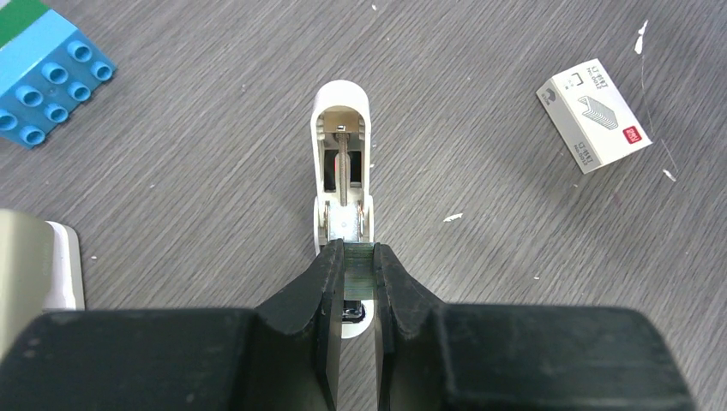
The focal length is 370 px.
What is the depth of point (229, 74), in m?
0.210
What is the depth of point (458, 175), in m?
0.198
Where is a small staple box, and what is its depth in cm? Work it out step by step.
Position in the image: (599, 128)
Endpoints: (566, 70), (617, 158)
Size in the image = √((617 − 566)² + (158 − 70)²) = 102 px
Actual size ≈ 5.3 cm
Distance = focal length × actual size / size in the image = 370 × 5.3 / 102 = 19.2 cm
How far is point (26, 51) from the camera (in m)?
0.174
